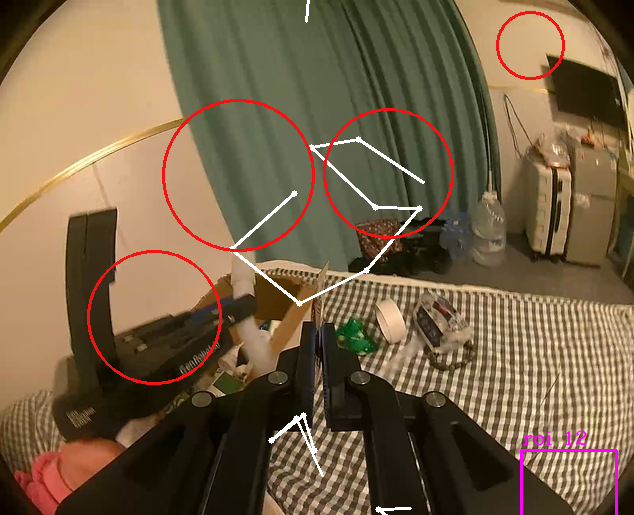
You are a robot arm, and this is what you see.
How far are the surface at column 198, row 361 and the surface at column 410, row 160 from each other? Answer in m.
2.078
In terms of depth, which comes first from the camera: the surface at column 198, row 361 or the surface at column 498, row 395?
surface at column 198, row 361
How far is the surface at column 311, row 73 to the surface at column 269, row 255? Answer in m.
1.047
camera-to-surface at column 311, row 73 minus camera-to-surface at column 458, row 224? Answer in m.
-0.369
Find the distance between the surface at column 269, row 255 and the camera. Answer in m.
1.030
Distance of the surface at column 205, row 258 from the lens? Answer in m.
0.724
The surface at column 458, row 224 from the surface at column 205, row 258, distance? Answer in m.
1.505
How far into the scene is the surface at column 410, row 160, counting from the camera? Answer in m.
1.780
